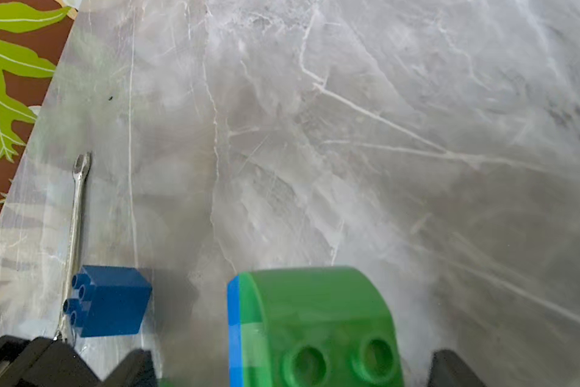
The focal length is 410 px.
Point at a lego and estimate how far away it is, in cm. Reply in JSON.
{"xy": [106, 305], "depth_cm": 26.4}
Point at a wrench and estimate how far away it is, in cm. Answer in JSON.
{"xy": [82, 165], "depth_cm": 41.5}
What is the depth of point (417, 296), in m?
0.158
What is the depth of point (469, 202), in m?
0.154
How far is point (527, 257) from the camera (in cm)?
13.6
